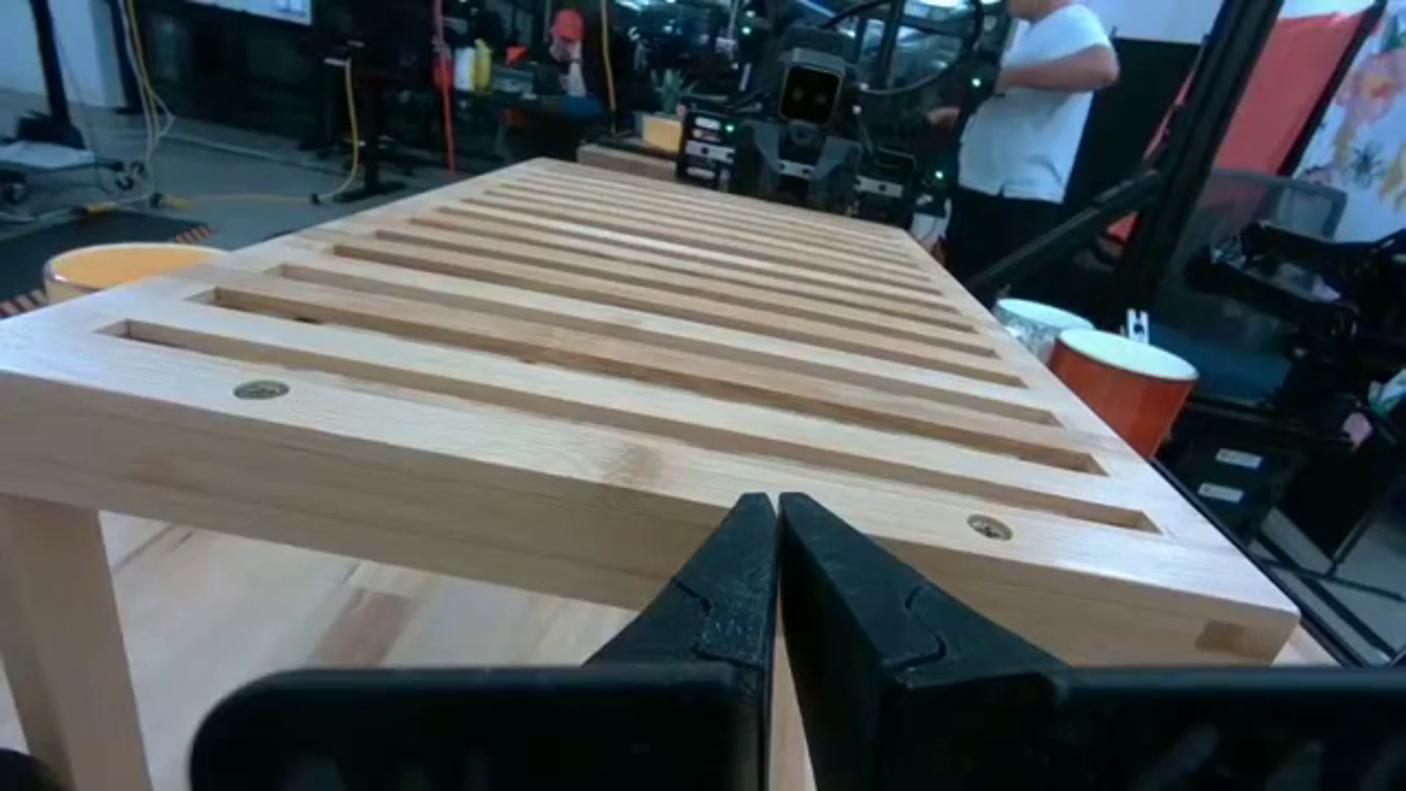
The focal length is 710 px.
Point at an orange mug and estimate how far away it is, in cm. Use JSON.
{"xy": [1134, 383], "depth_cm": 48.4}
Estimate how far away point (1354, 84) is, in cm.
309.5
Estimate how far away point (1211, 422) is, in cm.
76.4
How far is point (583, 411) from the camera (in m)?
0.158
